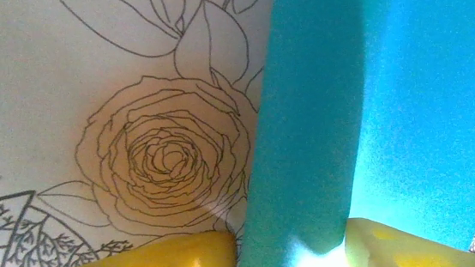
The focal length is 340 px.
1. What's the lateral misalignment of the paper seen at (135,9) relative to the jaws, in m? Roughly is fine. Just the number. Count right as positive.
-0.03
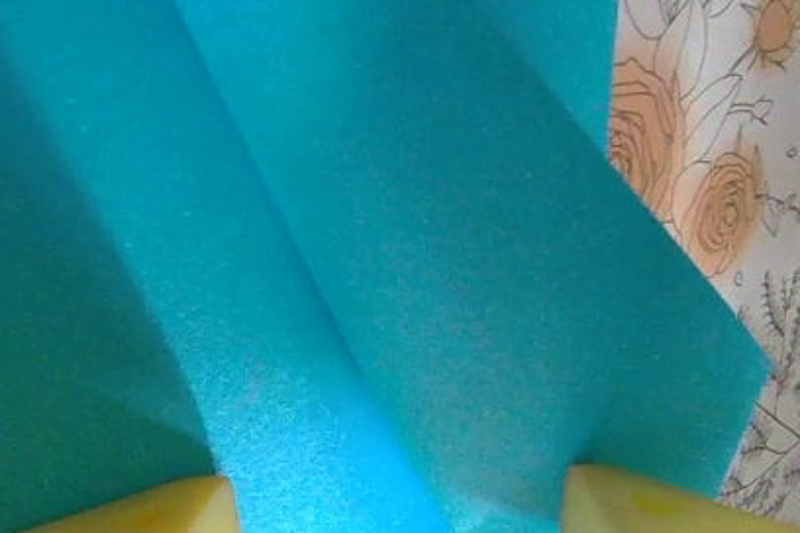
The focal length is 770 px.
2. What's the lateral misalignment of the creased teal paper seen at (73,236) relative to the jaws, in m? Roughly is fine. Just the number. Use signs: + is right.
-0.03
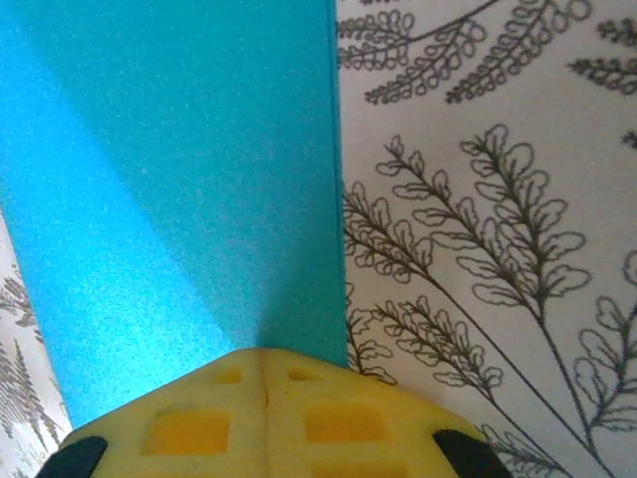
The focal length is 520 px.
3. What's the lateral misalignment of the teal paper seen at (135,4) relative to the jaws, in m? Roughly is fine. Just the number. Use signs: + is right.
-0.02
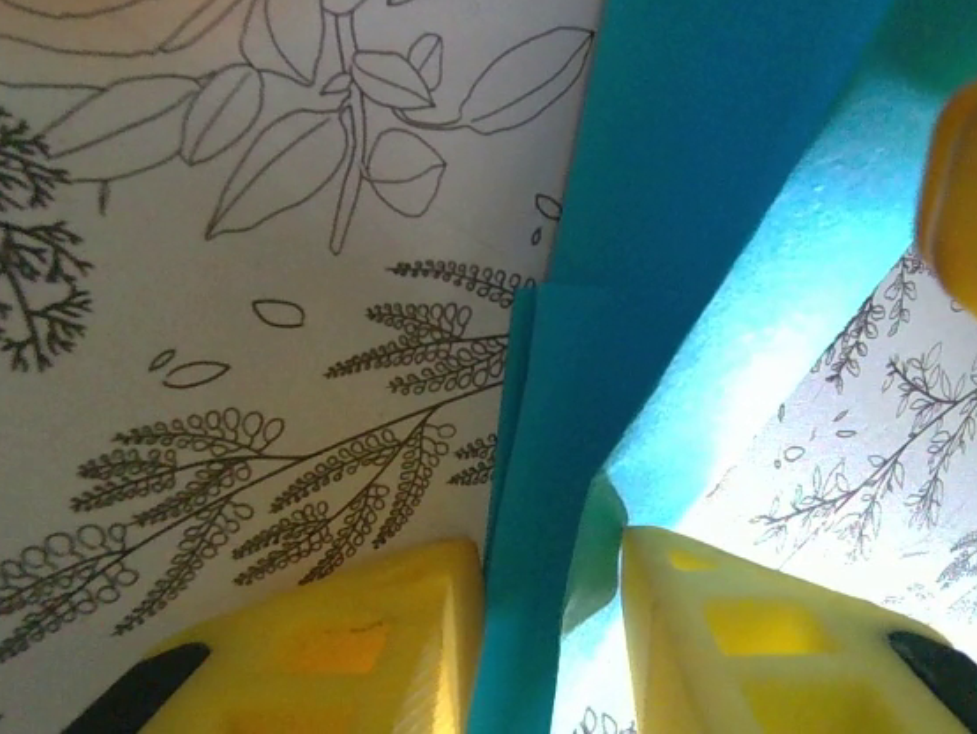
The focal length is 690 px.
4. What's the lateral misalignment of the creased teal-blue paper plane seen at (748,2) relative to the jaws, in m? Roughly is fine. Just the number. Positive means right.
0.02
